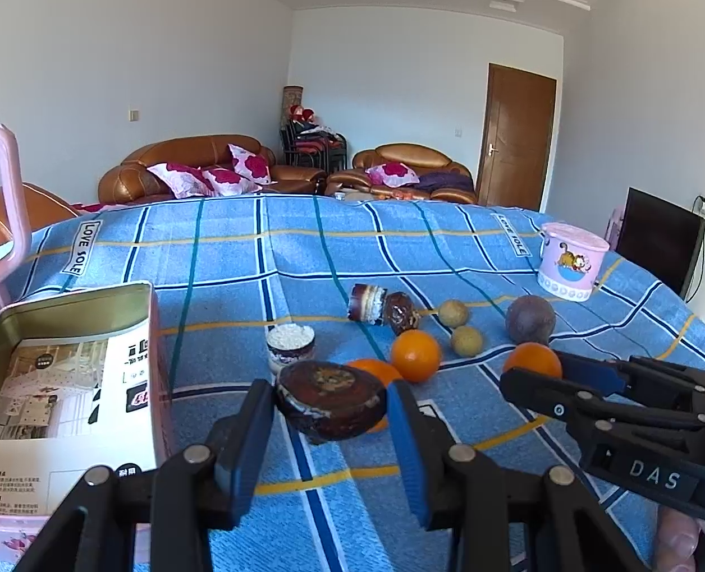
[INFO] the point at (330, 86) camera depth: 391 centimeters
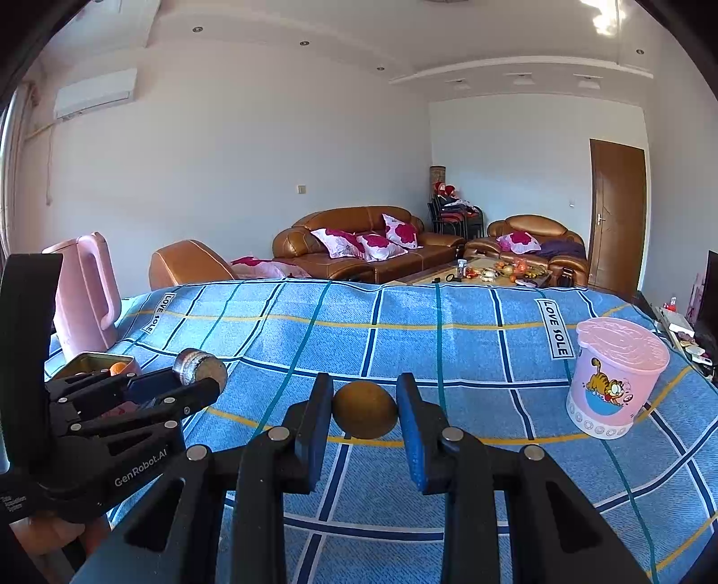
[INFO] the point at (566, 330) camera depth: 27 centimeters
